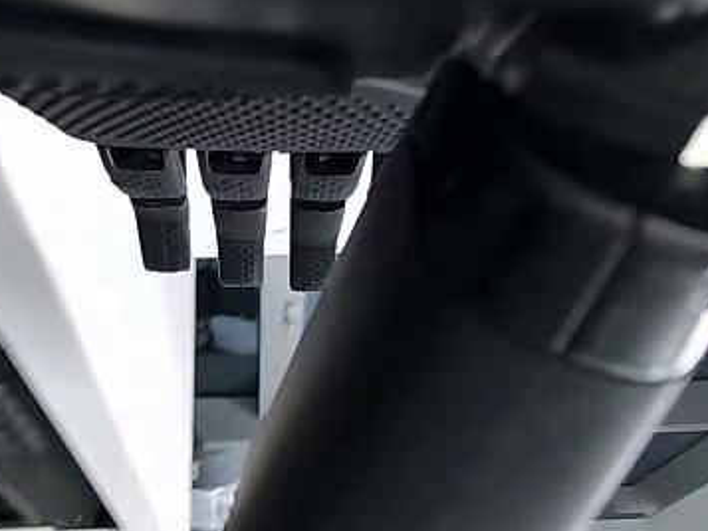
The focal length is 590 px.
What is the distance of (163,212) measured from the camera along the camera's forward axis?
13.8 cm

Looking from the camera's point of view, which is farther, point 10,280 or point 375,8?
point 10,280

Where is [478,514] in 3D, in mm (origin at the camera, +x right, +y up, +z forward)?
(11, -21, 51)

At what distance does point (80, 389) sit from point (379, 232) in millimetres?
309

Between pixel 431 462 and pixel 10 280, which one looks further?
pixel 10 280

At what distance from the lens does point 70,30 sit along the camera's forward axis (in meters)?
0.047

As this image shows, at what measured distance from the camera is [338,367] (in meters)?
0.052

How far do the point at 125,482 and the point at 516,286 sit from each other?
1.466ft

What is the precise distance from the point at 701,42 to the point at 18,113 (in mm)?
231

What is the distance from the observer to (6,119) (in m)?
0.205

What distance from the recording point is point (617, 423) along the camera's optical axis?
0.048 metres

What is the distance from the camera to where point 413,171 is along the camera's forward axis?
0.162 feet

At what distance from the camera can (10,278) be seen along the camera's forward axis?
0.240 meters

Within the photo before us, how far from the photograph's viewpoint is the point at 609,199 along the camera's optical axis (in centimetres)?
4.3

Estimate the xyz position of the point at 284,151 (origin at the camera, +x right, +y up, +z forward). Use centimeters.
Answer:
(-1.0, 1.7, 9.0)

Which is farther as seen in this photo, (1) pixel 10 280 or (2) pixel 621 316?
(1) pixel 10 280

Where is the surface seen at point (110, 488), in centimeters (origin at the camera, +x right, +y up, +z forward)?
(-18.4, -16.8, 41.8)

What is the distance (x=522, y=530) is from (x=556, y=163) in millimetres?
31

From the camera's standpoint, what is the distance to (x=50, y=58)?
0.163 ft
